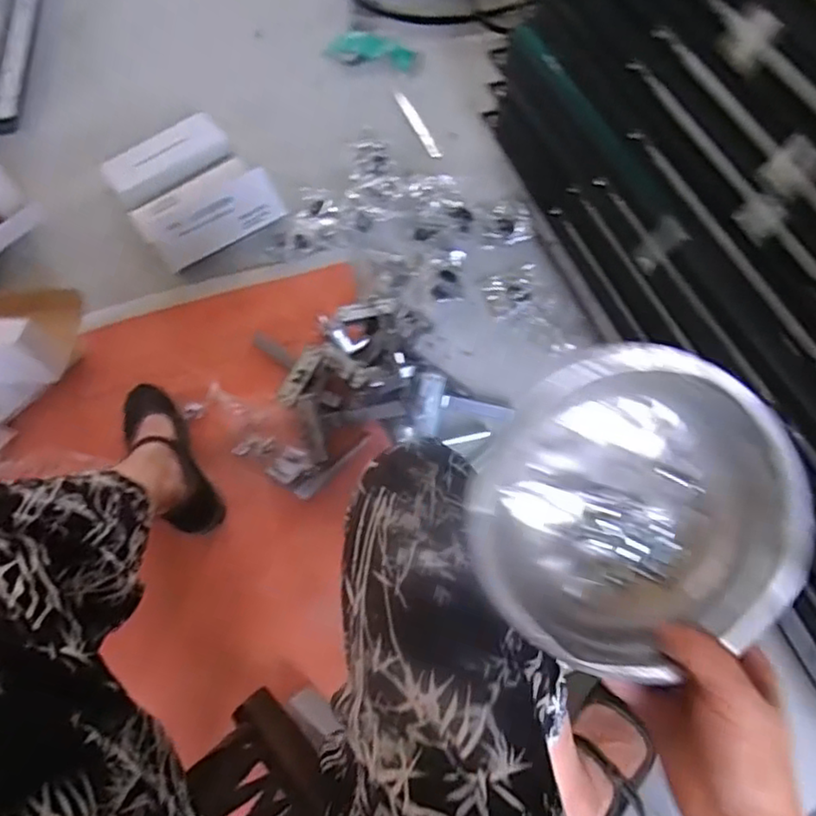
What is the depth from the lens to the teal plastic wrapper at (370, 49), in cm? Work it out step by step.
Edge pixels: (327, 46), (417, 57)
Physical size parallel to the image plane ≈ 19.4 cm
Apparent size = √((417 - 327)² + (57 - 46)²) = 91 px
Focal length ≈ 630 px
Distance from the camera = focal length × physical size / apparent size = 630 × 19.4 / 91 = 134.3 cm
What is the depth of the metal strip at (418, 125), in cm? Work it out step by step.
Edge pixels: (397, 92), (438, 159)
Physical size parallel to the image plane ≈ 15.7 cm
Apparent size = √((438 - 397)² + (159 - 92)²) = 79 px
Distance from the camera = focal length × physical size / apparent size = 630 × 15.7 / 79 = 125.2 cm
